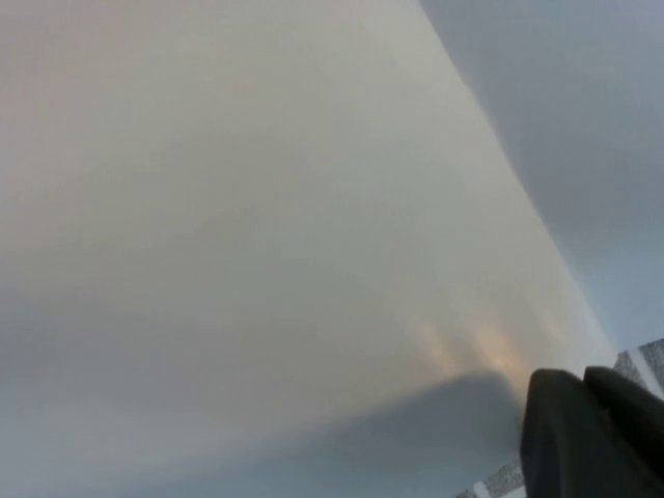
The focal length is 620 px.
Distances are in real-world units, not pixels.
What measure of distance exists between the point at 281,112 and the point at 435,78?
4.2 cm

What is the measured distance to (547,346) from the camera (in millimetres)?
159

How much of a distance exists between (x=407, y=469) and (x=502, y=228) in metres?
0.07

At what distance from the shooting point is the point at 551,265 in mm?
161

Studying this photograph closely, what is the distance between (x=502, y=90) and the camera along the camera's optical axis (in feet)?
0.54

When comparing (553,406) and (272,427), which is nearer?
(553,406)

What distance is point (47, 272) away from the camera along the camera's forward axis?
0.17 meters

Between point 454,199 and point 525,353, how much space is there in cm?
4.3

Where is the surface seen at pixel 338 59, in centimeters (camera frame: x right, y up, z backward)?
(0.3, 5.3, -16.8)

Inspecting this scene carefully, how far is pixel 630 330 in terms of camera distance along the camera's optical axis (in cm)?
15.9

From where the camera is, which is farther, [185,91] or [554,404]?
[185,91]

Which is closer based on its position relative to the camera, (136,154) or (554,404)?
(554,404)

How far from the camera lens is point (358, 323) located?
163mm

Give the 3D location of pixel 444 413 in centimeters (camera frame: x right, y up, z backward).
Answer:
(3.0, -4.0, -16.0)

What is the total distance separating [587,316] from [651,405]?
0.07 m

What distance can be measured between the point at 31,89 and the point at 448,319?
0.430ft

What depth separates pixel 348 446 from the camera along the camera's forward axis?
160 millimetres

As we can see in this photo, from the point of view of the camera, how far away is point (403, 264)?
0.16 metres

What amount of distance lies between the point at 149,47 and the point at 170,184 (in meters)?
0.04

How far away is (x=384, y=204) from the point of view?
16.5 centimetres

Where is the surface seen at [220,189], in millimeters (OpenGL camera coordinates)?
(-29, 19, -170)
